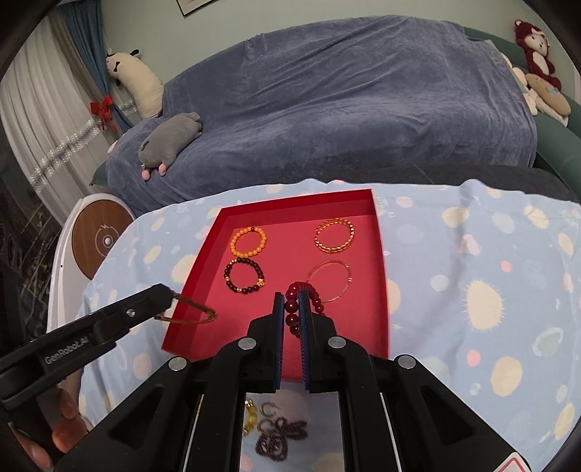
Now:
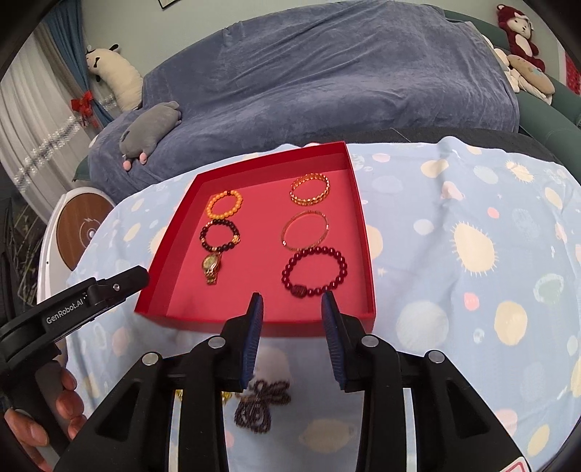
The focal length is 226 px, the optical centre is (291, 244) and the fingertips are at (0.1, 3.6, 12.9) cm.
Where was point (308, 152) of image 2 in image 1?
[334, 196]
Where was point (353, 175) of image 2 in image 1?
[376, 221]
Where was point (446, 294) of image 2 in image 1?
[452, 351]
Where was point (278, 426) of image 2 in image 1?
[294, 456]
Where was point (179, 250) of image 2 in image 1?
[204, 285]
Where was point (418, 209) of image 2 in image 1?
[436, 263]
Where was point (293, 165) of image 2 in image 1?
[319, 207]
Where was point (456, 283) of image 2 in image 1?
[463, 341]
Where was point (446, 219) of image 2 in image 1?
[462, 276]
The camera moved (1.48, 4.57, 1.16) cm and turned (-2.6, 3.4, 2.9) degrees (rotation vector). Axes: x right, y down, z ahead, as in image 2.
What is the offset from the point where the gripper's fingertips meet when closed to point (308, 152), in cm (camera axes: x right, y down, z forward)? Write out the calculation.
Same point in image 1: (334, 196)
Lens distortion: too large to triangulate
Depth by eye ≈ 29.6 cm
Right of the camera ≈ 2.3 cm
Down from the camera ≈ -12.9 cm
Offset = (right, down, depth) - fingertips = (2.3, -12.9, 29.6) - (0.1, 3.6, 12.9) = (2.2, -16.5, 16.7) cm
Between the fingers? no
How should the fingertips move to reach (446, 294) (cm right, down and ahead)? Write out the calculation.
Same point in image 1: (452, 351)
Lens distortion: too large to triangulate
Depth by eye ≈ 16.6 cm
Right of the camera ≈ 14.0 cm
Down from the camera ≈ 4.5 cm
Offset = (right, down, depth) - fingertips = (14.0, 4.5, 16.6) - (0.1, 3.6, 12.9) = (13.9, 0.9, 3.7) cm
Between the fingers? no
